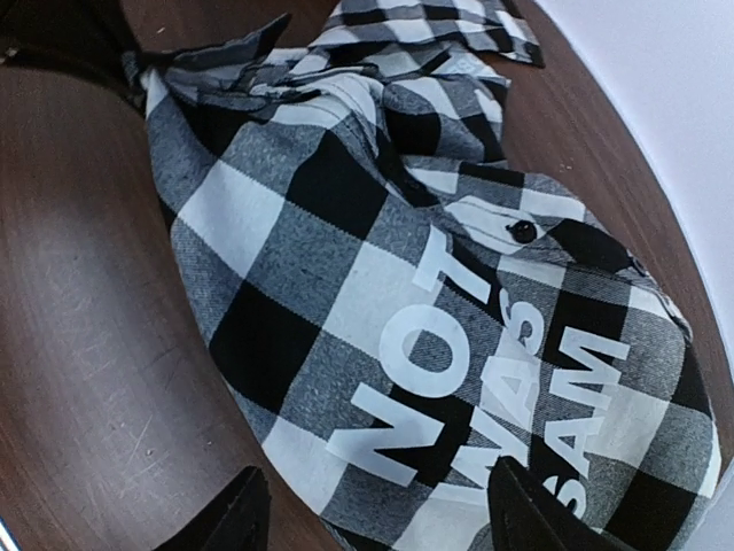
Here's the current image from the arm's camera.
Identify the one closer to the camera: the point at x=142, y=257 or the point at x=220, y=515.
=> point at x=220, y=515
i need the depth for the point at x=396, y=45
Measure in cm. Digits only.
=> 28.9
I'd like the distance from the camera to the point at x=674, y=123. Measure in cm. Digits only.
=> 33.1
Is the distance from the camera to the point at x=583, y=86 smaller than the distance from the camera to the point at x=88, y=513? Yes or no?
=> no
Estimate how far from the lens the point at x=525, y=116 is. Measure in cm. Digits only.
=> 32.2
